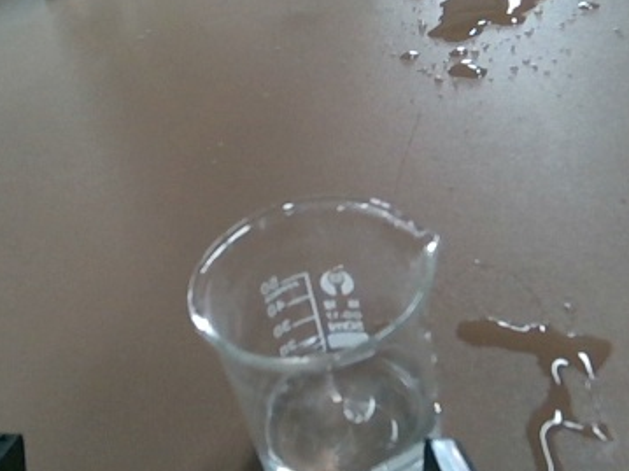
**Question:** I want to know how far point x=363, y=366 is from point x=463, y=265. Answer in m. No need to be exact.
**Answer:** 0.07 metres

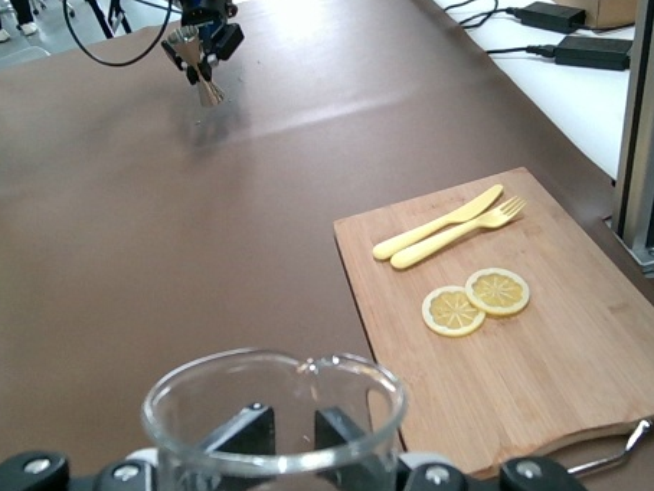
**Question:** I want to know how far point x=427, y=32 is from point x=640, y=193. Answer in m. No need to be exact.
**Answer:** 0.69 metres

